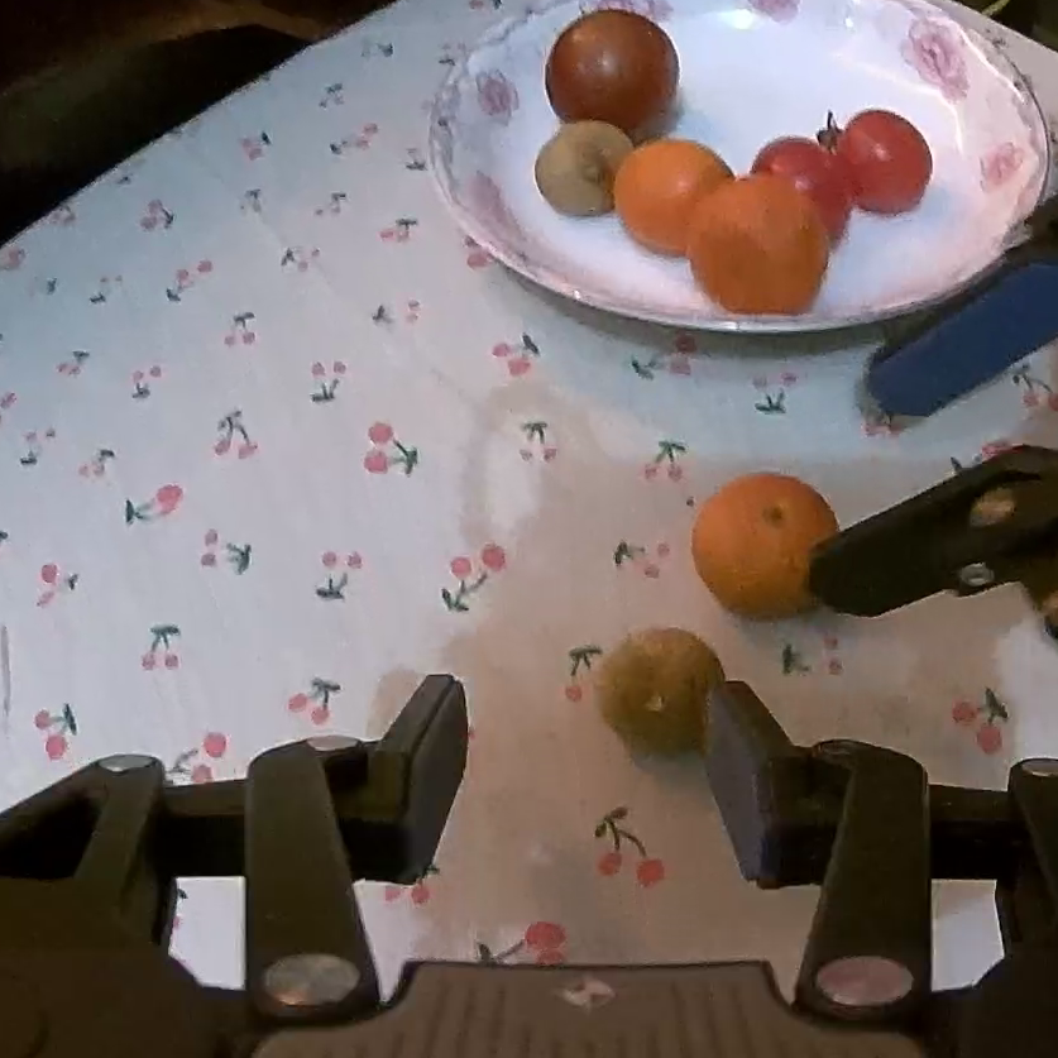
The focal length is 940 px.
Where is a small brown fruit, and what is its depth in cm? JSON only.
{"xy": [580, 167], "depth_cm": 24.7}
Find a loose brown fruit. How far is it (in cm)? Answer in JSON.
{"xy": [659, 688], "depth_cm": 17.6}
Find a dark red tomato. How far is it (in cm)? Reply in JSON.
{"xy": [612, 71], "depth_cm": 25.4}
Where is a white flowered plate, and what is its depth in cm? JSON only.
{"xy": [957, 109], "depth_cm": 26.5}
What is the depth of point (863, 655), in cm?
19.5
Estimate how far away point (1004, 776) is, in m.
0.18
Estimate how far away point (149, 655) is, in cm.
20.9
